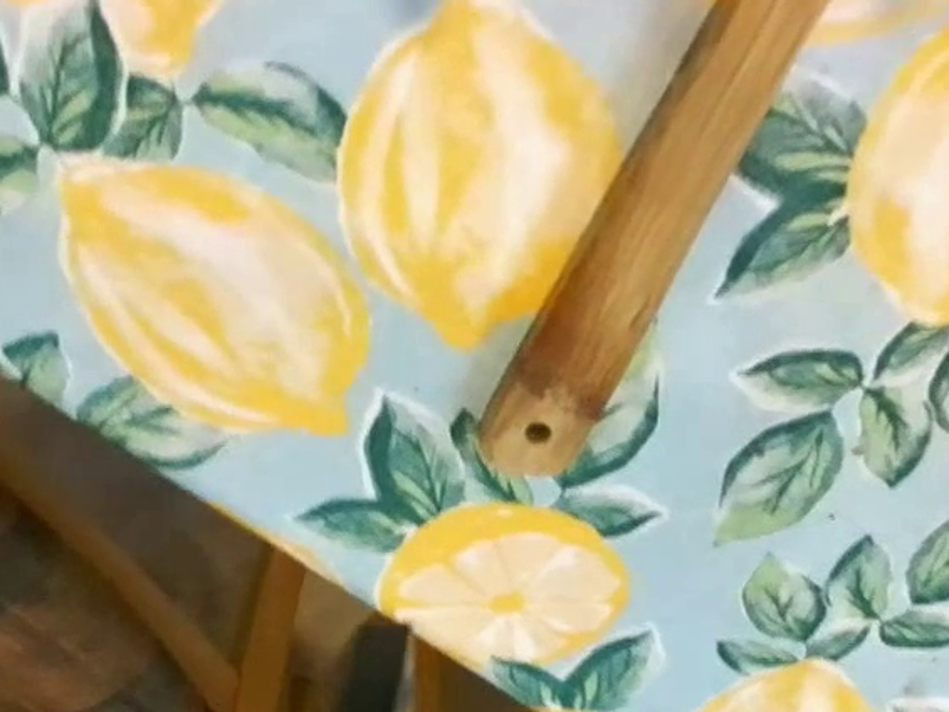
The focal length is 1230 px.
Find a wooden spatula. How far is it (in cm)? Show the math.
Position in the image: (553, 388)
Opposite edges: (633, 146), (717, 195)
Size in the image = √((717 - 633)² + (195 - 146)²) = 97 px
Real size ≈ 2.3 cm
Distance from the camera = focal length × real size / size in the image = 1230 × 2.3 / 97 = 29.2 cm
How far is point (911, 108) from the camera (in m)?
0.284
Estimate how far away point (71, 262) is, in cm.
30.1
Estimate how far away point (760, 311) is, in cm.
31.8
